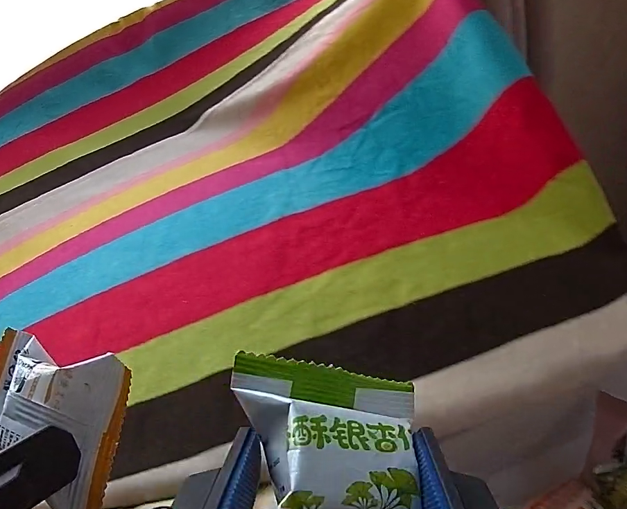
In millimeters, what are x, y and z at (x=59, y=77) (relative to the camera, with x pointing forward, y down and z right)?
(555, -302, -401)

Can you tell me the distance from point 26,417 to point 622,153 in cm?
89.3

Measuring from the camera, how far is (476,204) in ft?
0.877

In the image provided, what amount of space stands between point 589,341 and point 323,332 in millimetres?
141

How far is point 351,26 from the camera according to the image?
0.346 metres

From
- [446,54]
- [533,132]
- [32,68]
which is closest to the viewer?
[533,132]

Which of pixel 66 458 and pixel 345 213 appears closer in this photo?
pixel 66 458

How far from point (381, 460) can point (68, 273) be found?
1.137ft

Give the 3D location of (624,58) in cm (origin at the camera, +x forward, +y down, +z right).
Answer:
(50.9, -35.4, 49.0)

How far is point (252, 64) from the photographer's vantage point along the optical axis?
1.567ft

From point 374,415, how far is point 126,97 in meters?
0.594

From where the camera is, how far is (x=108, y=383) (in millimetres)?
128

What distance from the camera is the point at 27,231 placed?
434 millimetres

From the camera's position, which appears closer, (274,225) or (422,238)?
(422,238)

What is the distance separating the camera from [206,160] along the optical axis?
0.413 m

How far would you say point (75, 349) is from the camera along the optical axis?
269 mm

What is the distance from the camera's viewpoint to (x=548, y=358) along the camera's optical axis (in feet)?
0.589

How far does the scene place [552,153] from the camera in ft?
0.775

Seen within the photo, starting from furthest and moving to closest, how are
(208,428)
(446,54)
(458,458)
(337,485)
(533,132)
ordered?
1. (446,54)
2. (533,132)
3. (458,458)
4. (208,428)
5. (337,485)

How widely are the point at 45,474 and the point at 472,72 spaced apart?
1.064ft

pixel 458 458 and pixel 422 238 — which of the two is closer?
pixel 458 458

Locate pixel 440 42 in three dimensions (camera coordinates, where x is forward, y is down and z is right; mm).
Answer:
(293, -169, 93)

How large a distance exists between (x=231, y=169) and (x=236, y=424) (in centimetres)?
25.0
